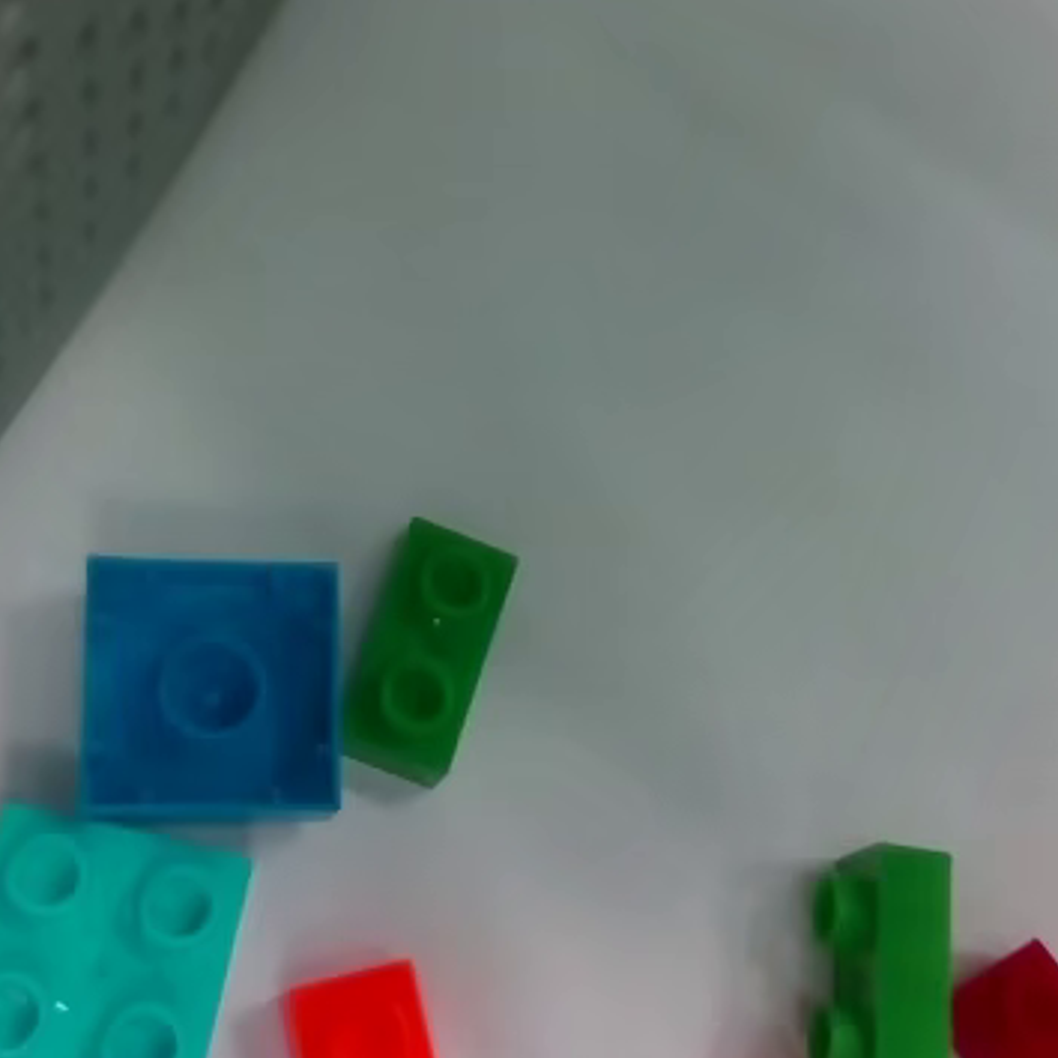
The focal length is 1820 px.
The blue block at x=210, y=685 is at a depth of 22.4 centimeters.
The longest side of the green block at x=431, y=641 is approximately 3.3 centimeters.
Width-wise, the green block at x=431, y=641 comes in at 1.6 centimeters.
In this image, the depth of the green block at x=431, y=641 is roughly 23.3 centimeters.
